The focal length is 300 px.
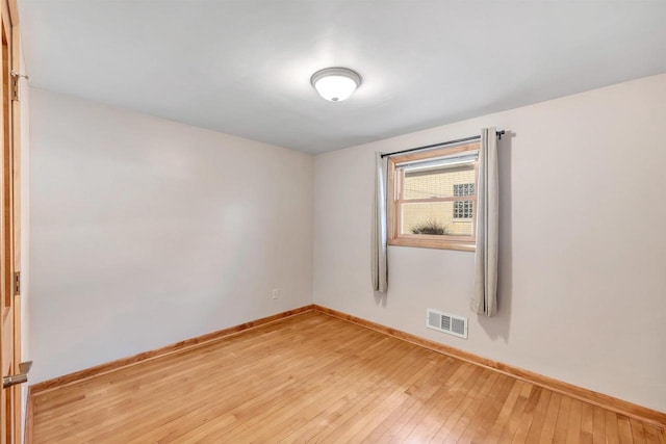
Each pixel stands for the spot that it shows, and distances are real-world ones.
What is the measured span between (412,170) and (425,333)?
183 centimetres

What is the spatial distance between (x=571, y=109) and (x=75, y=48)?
3451 mm

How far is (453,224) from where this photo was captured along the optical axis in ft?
10.2

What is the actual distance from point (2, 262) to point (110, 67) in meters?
1.74

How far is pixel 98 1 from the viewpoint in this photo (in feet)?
4.61

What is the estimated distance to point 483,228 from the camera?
8.75 ft

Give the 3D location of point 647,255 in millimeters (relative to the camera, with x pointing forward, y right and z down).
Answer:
(2061, 2182, 231)

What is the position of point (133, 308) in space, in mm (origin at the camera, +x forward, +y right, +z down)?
(2752, -1845, 800)

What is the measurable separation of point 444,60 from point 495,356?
8.28 ft

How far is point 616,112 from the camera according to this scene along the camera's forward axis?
216 centimetres

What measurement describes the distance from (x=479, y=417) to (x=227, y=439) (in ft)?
5.52

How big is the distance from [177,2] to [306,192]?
2983 mm

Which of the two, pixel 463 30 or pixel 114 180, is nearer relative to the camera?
pixel 463 30

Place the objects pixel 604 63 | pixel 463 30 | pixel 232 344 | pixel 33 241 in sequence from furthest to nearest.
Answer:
pixel 232 344 → pixel 33 241 → pixel 604 63 → pixel 463 30

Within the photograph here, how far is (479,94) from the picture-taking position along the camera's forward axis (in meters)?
2.33

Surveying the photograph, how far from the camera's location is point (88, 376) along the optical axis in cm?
248

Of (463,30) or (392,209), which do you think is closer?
(463,30)

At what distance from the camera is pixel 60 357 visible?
238cm

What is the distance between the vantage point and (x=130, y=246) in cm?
272

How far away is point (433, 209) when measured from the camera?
3.29 meters

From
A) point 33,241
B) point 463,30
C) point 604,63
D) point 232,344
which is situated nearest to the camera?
point 463,30

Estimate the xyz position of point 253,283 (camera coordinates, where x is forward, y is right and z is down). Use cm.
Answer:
(369, -99, 76)

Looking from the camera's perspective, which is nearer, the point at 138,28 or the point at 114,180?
the point at 138,28
